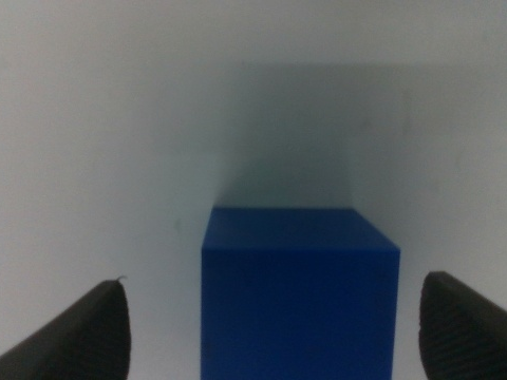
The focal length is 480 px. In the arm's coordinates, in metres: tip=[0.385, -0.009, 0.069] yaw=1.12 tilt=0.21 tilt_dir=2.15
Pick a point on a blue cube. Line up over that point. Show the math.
Blue cube: at (297, 301)
Spot straight below the gripper: (271, 308)
Error right in the image ≈ 0.007 m
Error up in the image ≈ 0.002 m
Image right, in the arm's axes = (cos(yaw), sin(yaw)) = (cos(1.12), sin(1.12)) = (0.436, 0.900)
Image up, in the arm's axes = (-sin(yaw), cos(yaw)) = (-0.900, 0.436)
Move = error right · image right + error up · image up = 0.007 · (0.436, 0.900) + 0.002 · (-0.900, 0.436) = (0.001, 0.007) m
Goal = tip + move = (0.385, -0.009) + (0.001, 0.007) = (0.386, -0.002) m
Length of the move = √(0.001² + 0.007²) = 0.007 m
Lined up already (within 0.02 m)? 0.007 < 0.02, so yes
